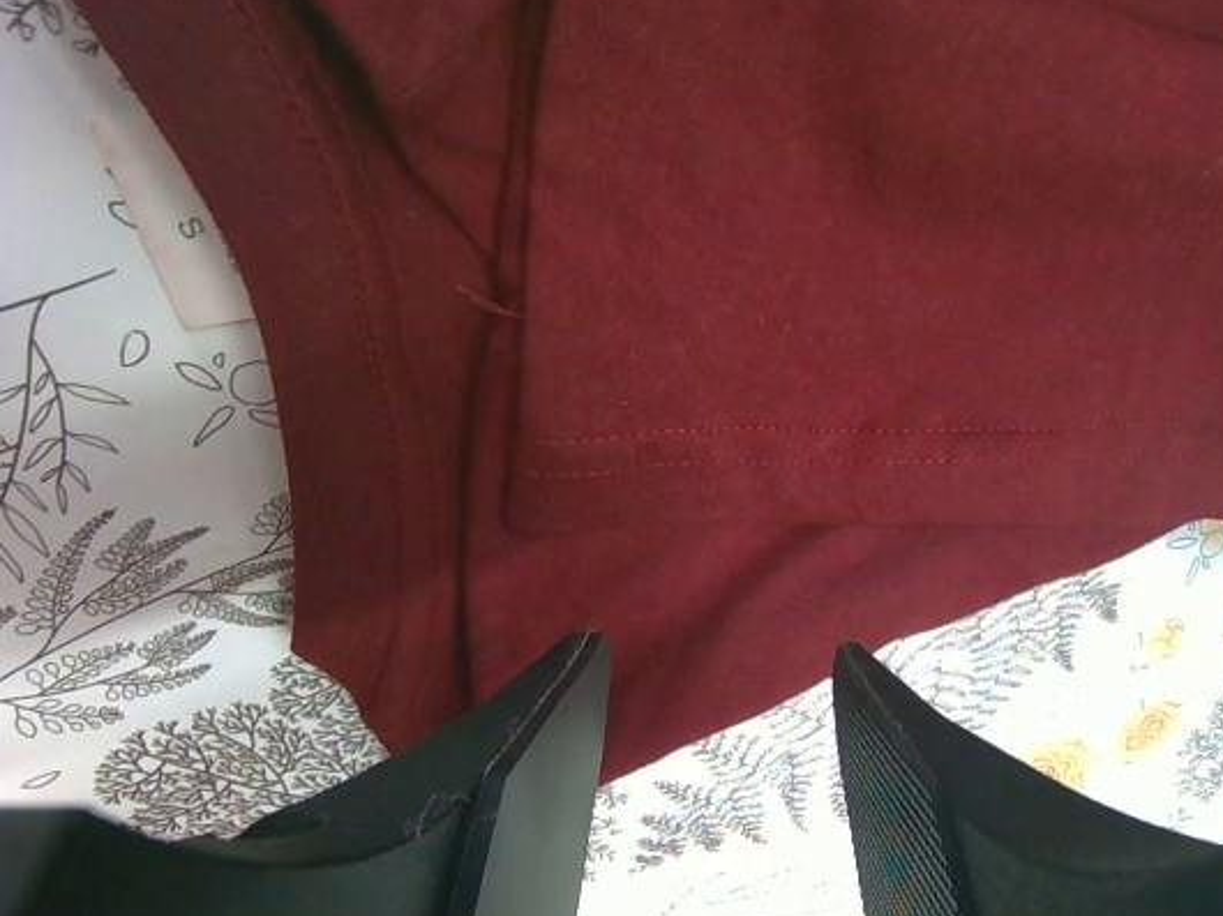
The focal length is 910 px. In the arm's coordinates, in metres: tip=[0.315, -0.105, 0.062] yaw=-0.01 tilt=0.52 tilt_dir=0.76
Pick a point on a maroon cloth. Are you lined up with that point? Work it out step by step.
Maroon cloth: pixel (734, 331)
Where the gripper would land: (643, 554)
Error right in the image ≈ 0.019 m
Error up in the image ≈ 0.043 m
Image right, in the arm's axes = (cos(yaw), sin(yaw)) = (cos(-0.01), sin(-0.01)) = (1.000, -0.010)
Image up, in the arm's axes = (-sin(yaw), cos(yaw)) = (0.010, 1.000)
Move = error right * image right + error up * image up = 0.019 * (1.000, -0.010) + 0.043 * (0.010, 1.000) = (0.019, 0.043) m
Target = tip + move = (0.315, -0.105) + (0.019, 0.043) = (0.334, -0.062) m
Distance to move = sqrt(0.019^2 + 0.043^2) = 0.047 m
Lined up (within 0.02 m)? 0.047 >= 0.02, so no
